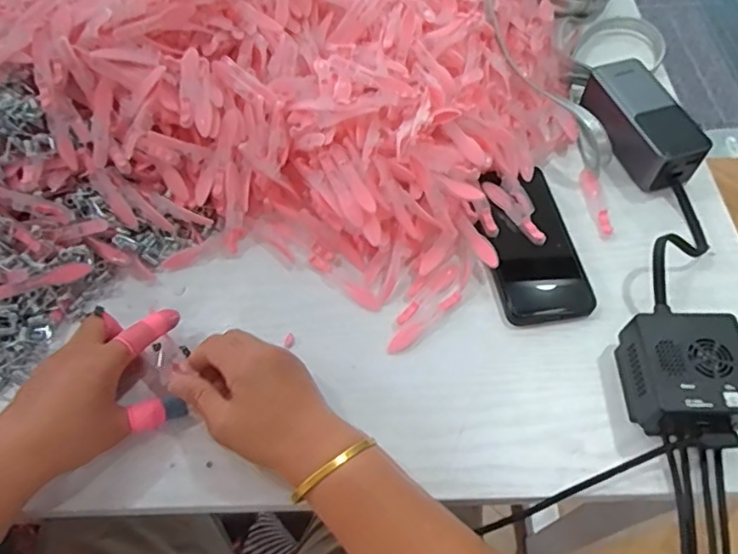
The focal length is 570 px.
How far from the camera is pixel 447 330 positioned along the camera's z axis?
1.538 ft

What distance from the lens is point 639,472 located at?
0.41 m

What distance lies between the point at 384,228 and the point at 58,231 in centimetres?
26.5

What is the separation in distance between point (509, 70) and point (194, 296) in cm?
38.2

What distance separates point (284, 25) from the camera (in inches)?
24.06

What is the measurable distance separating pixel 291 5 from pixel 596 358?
0.48m

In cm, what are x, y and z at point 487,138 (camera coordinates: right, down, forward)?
(10.9, -12.7, 52.9)

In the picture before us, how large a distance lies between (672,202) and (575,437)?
0.26 metres

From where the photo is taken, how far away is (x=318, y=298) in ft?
1.59

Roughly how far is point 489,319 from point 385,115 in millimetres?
207

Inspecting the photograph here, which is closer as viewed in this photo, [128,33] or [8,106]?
[8,106]

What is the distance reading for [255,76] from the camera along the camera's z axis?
1.774 ft

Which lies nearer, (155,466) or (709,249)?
(155,466)

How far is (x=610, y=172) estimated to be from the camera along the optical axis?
559 mm

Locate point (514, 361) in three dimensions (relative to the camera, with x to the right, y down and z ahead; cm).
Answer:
(11.5, 6.7, 45.7)

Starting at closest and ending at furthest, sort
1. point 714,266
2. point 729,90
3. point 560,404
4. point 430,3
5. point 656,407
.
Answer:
1. point 656,407
2. point 560,404
3. point 714,266
4. point 430,3
5. point 729,90

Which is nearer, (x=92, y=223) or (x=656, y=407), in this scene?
(x=656, y=407)

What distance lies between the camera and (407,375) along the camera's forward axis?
0.45 m

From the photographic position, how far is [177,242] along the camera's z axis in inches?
19.78

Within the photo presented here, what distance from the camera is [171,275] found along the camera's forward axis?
497 millimetres

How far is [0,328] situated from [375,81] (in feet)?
1.24

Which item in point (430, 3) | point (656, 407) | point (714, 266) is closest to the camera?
point (656, 407)

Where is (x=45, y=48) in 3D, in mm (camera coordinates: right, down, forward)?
(-270, -191, 475)
